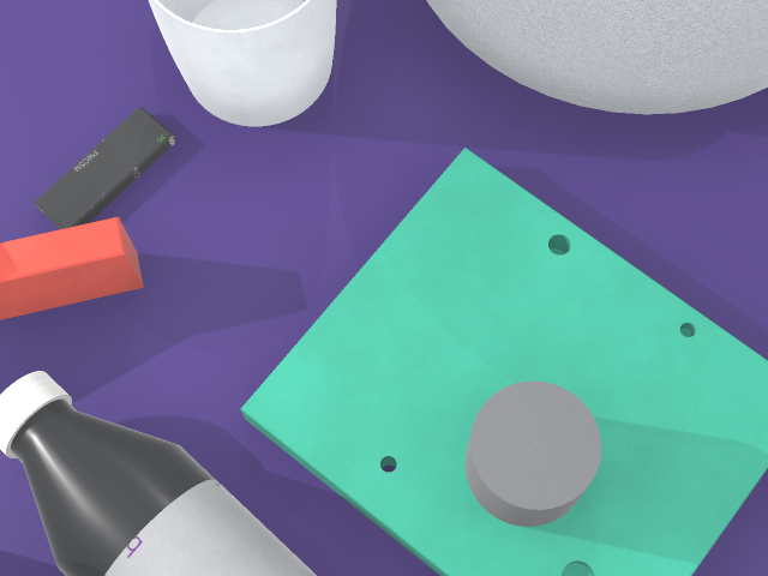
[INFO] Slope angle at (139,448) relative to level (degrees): 48
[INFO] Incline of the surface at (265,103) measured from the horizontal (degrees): 85
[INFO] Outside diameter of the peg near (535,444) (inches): 2
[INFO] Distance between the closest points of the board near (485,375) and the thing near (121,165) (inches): 4
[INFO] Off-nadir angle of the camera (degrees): 20
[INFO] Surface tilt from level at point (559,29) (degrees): 83
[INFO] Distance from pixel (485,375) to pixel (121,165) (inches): 7
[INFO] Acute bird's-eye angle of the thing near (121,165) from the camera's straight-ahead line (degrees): 44
